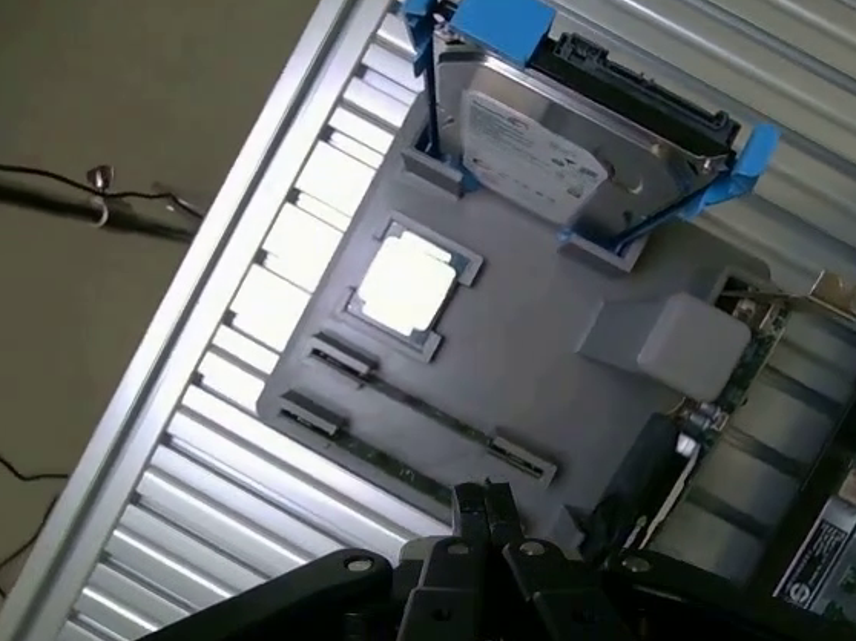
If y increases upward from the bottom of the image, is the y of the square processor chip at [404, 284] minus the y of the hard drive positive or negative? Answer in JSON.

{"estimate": "negative"}

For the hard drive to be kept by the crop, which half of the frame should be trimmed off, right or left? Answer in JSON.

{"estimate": "left"}

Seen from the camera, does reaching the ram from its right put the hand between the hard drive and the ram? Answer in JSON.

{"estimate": "yes"}

